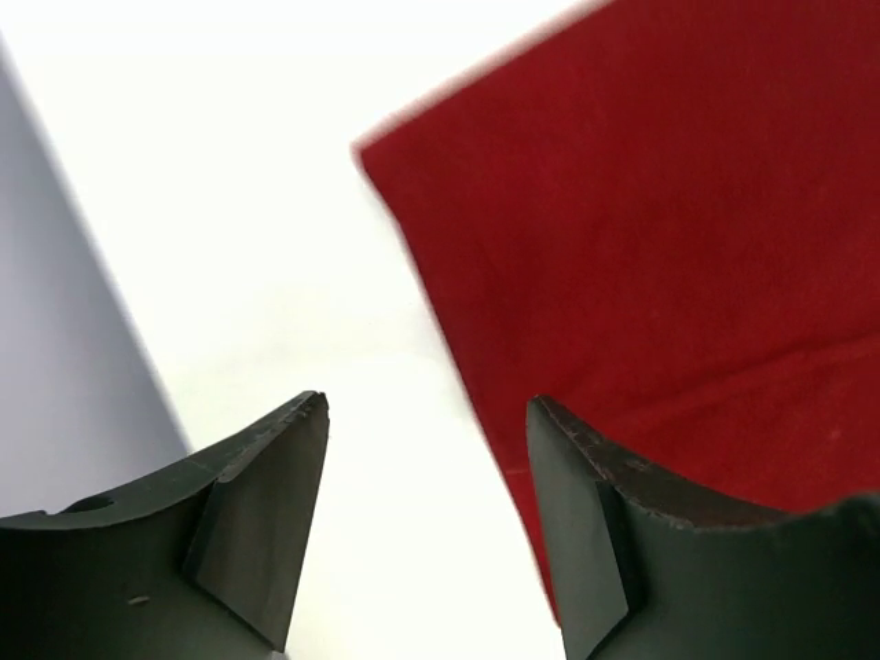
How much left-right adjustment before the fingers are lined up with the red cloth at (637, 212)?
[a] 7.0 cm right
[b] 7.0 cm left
a
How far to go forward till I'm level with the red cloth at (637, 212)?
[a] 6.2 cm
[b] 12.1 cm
a
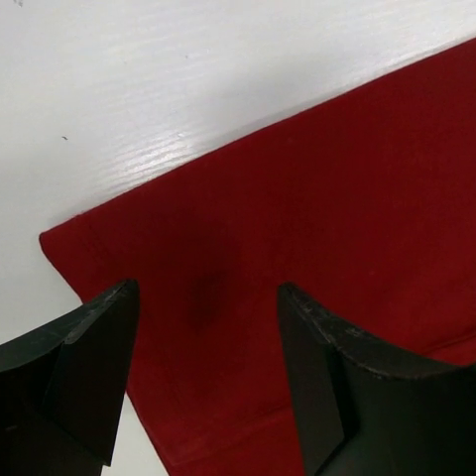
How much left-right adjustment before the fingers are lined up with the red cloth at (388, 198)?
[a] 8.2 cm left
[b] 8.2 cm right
b
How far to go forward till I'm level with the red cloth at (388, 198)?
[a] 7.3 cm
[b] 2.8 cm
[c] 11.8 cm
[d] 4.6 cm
d
